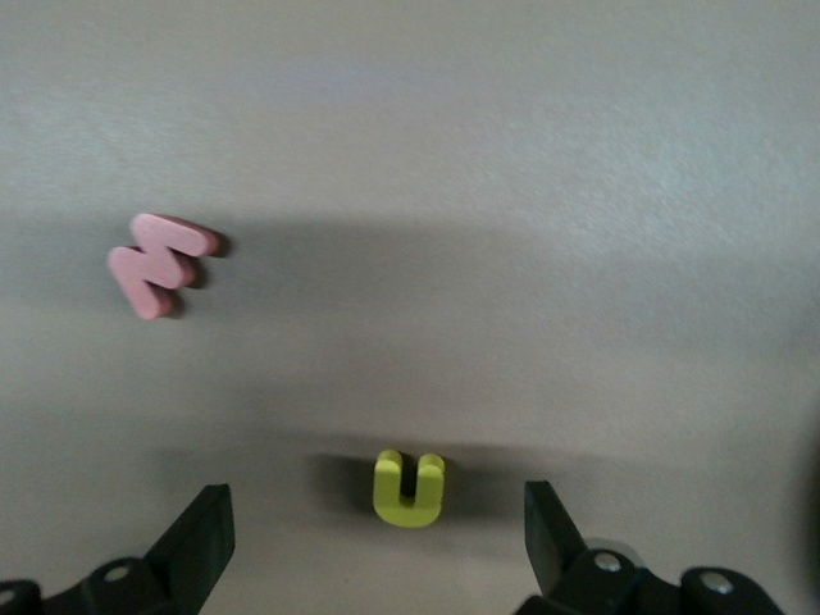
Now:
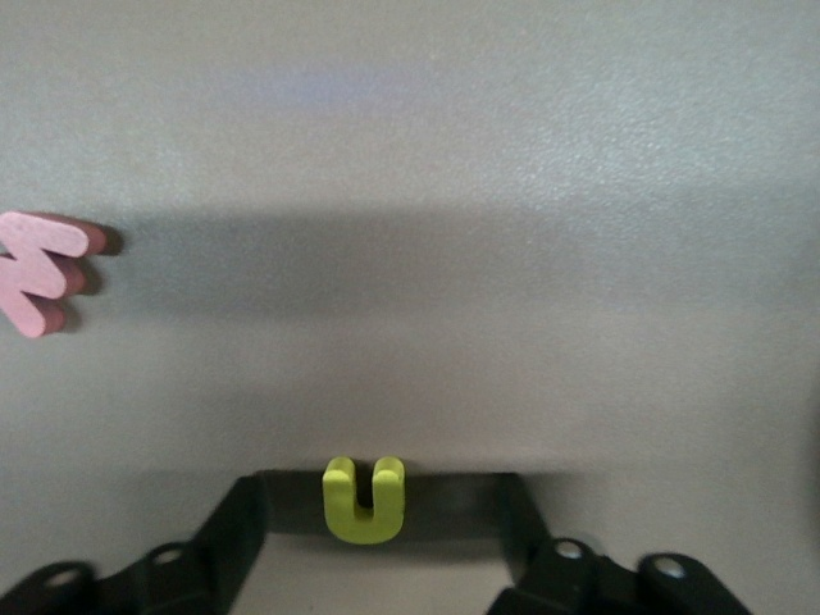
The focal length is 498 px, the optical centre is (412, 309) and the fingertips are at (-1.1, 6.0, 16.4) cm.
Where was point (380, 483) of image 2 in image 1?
[424, 476]
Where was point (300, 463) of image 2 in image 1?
[340, 447]
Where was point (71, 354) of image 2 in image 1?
[172, 336]
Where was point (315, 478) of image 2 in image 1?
[360, 463]
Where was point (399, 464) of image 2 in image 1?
[441, 460]
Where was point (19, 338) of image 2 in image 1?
[133, 319]
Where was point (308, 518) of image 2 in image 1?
[347, 498]
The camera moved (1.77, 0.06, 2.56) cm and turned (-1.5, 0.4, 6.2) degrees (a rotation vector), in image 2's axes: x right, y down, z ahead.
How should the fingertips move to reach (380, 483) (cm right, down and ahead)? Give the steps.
Same point in image 1: (424, 476)
Lens distortion: small
With the camera's turn undone = (424, 476) rotated by (1.5, -0.4, -6.2) degrees = (438, 460)
Disparity in x = 438 - 380 = 58 px
Pixels from centre = 438 - 412 = 26 px
Depth = (focal length * move right - pixels from centre * move ahead) / disparity = (498 * 1.77 - 26 * 2.56) / 58 = (881.46 - 66.56) / 58 = 814.9 / 58 = 14.0 cm
Right of the camera = (x - centre x) * depth / focal length = (380 - 412) * 14.0 / 498 = -0.9 cm
Down from the camera = (y - centre y) * depth / focal length = (483 - 309) * 14.0 / 498 = 4.9 cm
Offset = (right, down, depth) - fingertips = (-0.9, 4.9, 14.0) - (-1.1, 6.0, 16.4) = (0.2, -1.1, -2.4) cm
Between the fingers? maybe
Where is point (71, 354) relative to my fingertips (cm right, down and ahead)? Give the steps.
Same point in image 1: (172, 336)
Lens distortion: small
With the camera's turn undone = (172, 336) rotated by (1.5, -0.4, -6.2) degrees = (172, 349)
Disparity in x = 172 - 71 = 101 px
Pixels from centre = 172 - 412 = -240 px
Depth = (focal length * move right - pixels from centre * move ahead) / disparity = (498 * 1.77 - (-240) * 2.56) / 101 = (881.46 - (-614.4)) / 101 = 1495.86 / 101 = 14.8 cm
Right of the camera: about -10.3 cm
Down from the camera: about 1.4 cm
Offset = (right, down, depth) - fingertips = (-10.3, 1.4, 14.8) - (-1.1, 6.0, 16.4) = (-9.2, -4.6, -1.6) cm
Between the fingers? no
